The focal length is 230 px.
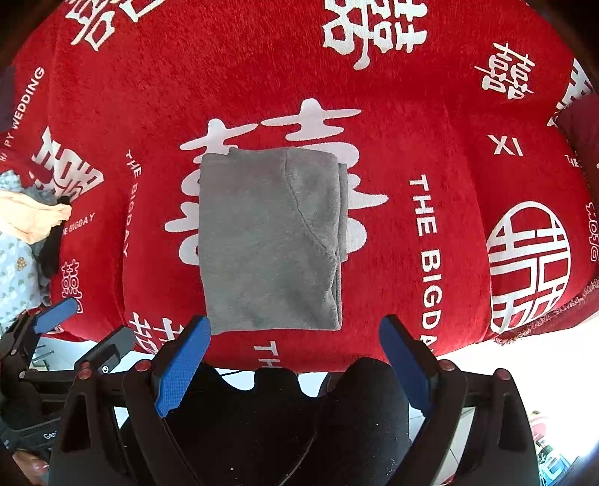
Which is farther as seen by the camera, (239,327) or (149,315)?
(149,315)

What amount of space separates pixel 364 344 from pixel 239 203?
29.1 cm

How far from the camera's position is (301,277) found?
30.1 centimetres

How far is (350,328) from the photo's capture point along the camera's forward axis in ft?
1.106

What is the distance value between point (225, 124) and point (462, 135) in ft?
1.655

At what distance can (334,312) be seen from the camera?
0.289m

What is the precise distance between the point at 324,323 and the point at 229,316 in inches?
5.24

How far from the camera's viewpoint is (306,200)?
301 millimetres

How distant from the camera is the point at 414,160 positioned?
338 mm

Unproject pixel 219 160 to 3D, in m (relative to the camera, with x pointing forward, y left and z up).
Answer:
(0.363, 0.131, 0.164)

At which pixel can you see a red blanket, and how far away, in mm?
(393,261), 325 mm

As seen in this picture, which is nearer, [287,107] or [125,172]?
[287,107]

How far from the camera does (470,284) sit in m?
0.303

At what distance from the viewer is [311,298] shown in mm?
296

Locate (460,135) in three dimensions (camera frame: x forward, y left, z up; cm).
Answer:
(33.9, -34.6, 24.9)

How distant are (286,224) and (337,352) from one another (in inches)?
8.65

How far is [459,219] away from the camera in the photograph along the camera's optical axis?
1.033 feet

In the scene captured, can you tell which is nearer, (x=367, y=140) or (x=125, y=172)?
(x=367, y=140)
